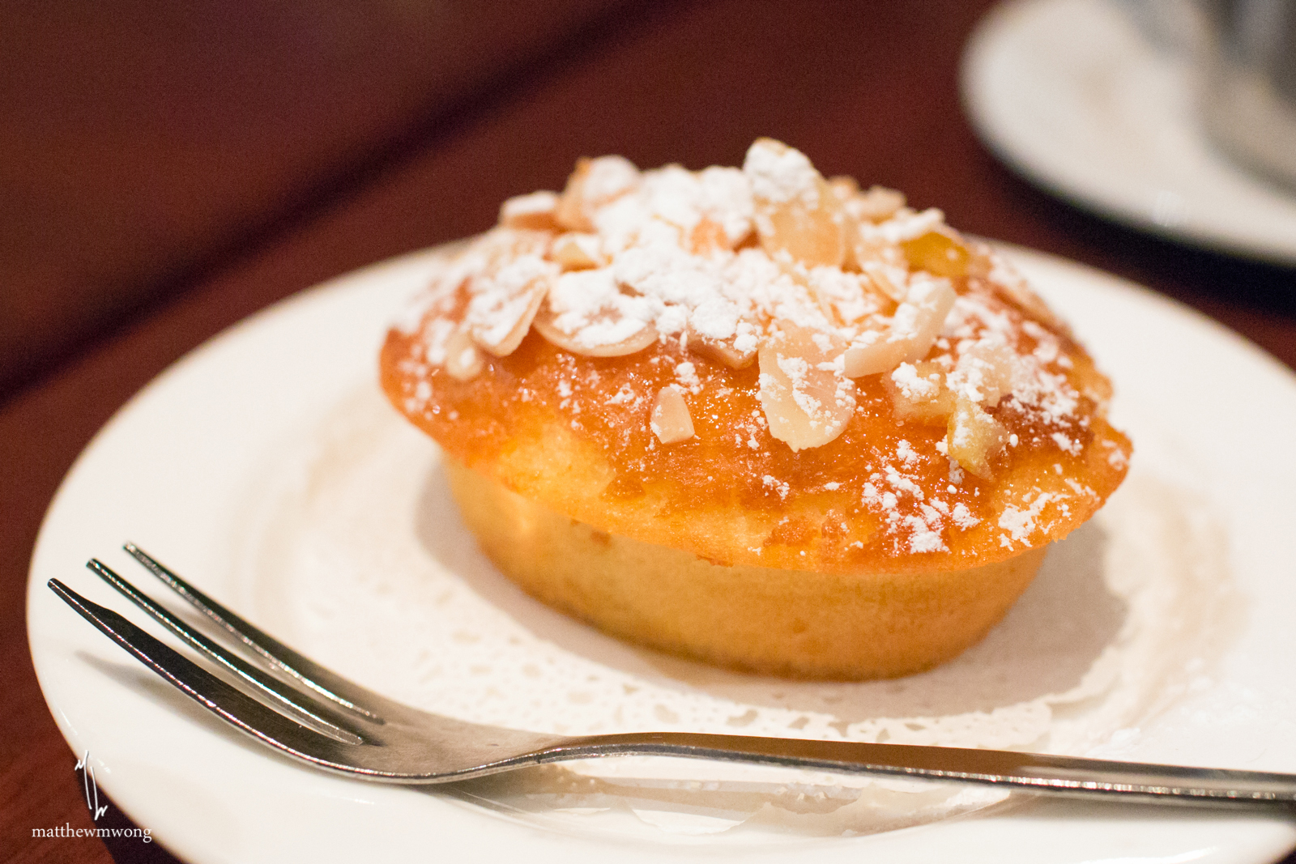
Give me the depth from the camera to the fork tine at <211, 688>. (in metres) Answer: Roughly 0.149 metres from the viewpoint.
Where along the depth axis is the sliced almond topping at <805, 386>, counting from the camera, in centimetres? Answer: I'd estimate 16.2 centimetres.
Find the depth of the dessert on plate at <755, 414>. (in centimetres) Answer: About 16.3 centimetres from the camera.
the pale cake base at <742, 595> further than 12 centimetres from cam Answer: yes
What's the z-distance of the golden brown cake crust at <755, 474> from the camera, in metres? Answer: Maybe 0.161 metres.
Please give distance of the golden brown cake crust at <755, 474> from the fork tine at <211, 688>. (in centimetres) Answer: It comes to 6.5 centimetres.
